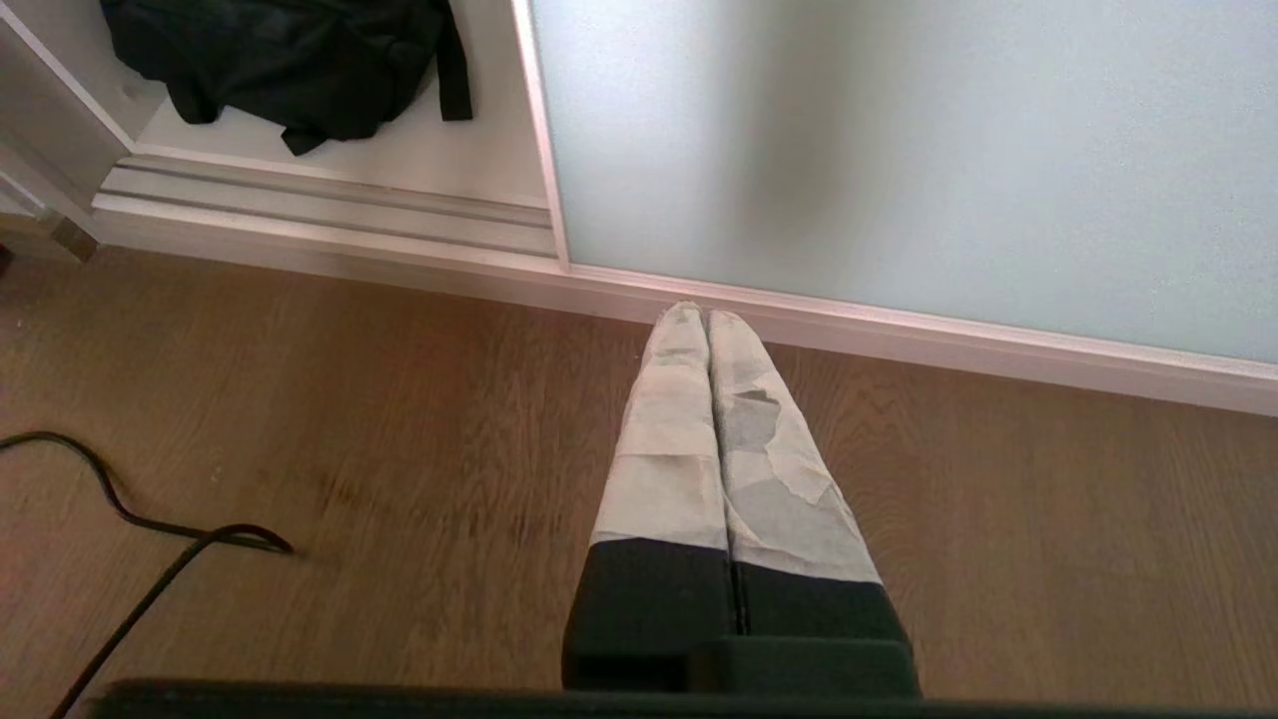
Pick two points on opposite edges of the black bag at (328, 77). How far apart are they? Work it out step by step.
True size ≈ 36.7 cm
Edge pixels: (146, 77), (466, 77)
Size in pixels = 466 - 146 = 320 px
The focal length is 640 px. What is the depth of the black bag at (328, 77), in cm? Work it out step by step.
Depth = focal length · true size / size in pixels = 640 · 36.7 / 320 = 73.4 cm
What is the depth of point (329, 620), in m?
0.628
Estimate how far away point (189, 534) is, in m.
0.659
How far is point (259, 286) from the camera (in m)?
0.790
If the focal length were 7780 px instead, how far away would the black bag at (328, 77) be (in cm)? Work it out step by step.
Depth = focal length · true size / size in pixels = 7780 · 36.7 / 320 = 892.3 cm
